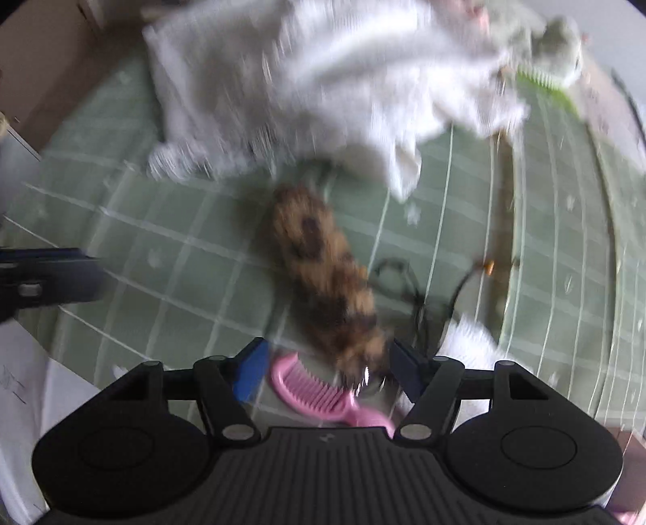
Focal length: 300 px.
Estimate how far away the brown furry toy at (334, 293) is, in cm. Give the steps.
Physical span ≈ 13.8 cm
Edge pixels: (298, 186), (362, 373)
Apparent span = √((362 − 298)² + (373 − 186)²) = 198 px
Depth = focal length × physical span ÷ apparent span = 300 × 13.8 ÷ 198 = 20.9 cm
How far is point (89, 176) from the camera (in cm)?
23.6
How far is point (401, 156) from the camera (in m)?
0.197
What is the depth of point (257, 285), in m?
0.220
